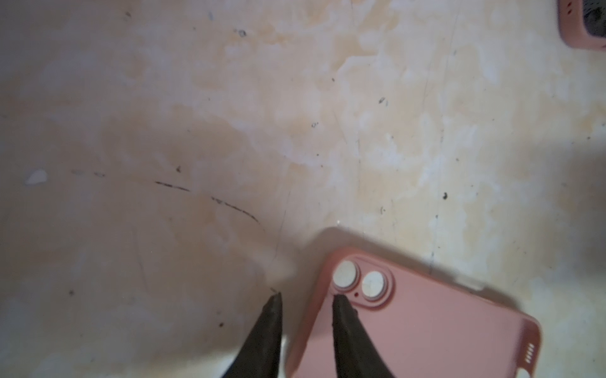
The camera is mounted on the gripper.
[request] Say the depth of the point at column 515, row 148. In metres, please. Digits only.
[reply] 0.138
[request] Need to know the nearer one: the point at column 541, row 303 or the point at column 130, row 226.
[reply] point at column 130, row 226
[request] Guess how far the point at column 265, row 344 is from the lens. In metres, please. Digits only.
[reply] 0.067
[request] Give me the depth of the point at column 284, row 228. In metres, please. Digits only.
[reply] 0.105
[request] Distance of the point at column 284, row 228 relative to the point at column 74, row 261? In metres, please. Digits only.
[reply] 0.085
